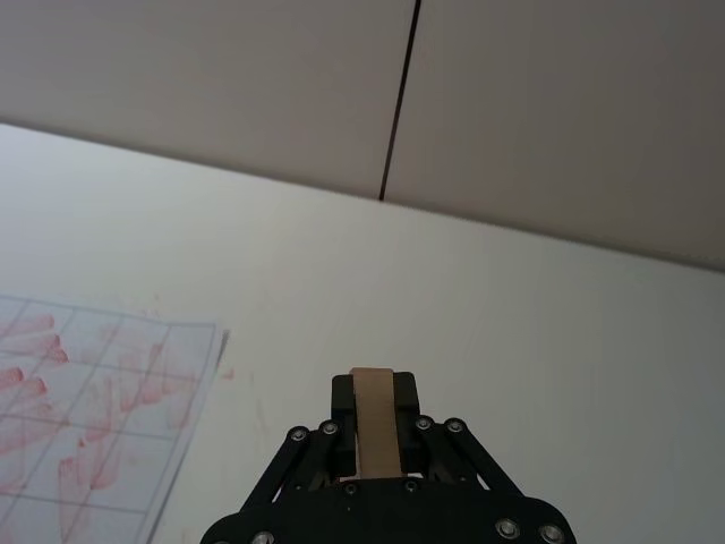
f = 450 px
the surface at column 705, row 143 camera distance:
38.7 cm.
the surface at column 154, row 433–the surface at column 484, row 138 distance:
34.9 cm.
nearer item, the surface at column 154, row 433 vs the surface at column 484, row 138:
The surface at column 154, row 433.
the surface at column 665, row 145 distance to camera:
39.2 cm.
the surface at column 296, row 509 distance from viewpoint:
10.3 cm.
